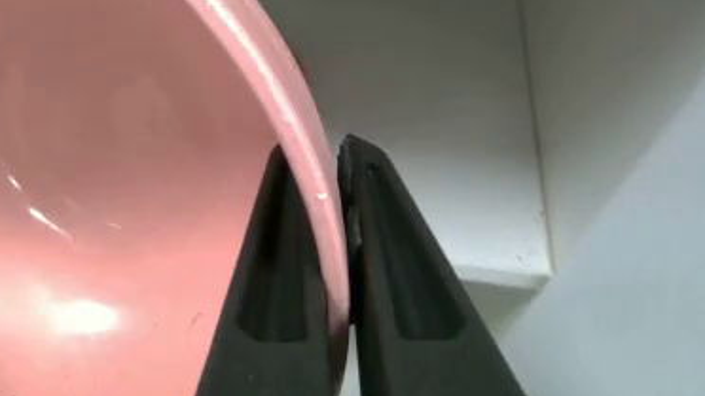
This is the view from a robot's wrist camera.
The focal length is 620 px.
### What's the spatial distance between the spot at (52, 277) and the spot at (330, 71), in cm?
Roughly 27.8 centimetres in a straight line.

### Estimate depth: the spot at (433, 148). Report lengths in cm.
37.5 centimetres from the camera.

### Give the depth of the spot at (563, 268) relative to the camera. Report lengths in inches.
12.5 inches from the camera.

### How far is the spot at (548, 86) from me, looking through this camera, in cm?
It's about 35.5 centimetres away.

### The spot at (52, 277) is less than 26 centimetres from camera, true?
Yes.

